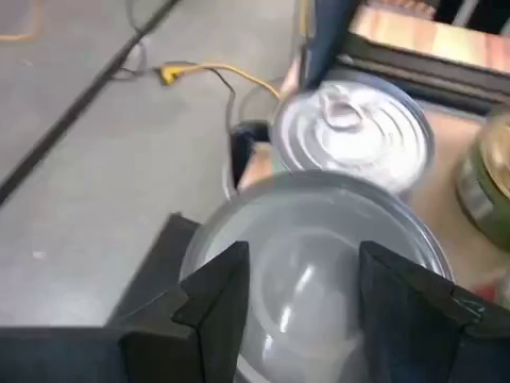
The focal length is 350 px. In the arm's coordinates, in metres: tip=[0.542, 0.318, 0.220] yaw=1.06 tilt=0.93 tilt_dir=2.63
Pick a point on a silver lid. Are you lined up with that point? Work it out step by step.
Silver lid: pixel (319, 230)
Where the gripper would land if lowered vertically: (305, 255)
Offset right in the image: about 0.004 m
Offset up in the image: about 0.007 m
Image right, in the arm's axes = (cos(yaw), sin(yaw)) = (cos(1.06), sin(1.06)) = (0.489, 0.872)
Image up, in the arm's axes = (-sin(yaw), cos(yaw)) = (-0.872, 0.489)
Move = offset right * image right + offset up * image up = 0.004 * (0.489, 0.872) + 0.007 * (-0.872, 0.489) = (-0.004, 0.007) m
Target = tip + move = (0.542, 0.318) + (-0.004, 0.007) = (0.538, 0.325) m
Length of the move = sqrt((-0.004)^2 + 0.007^2) = 0.008 m
Lined up (within 0.02 m)? 0.008 < 0.02, so yes
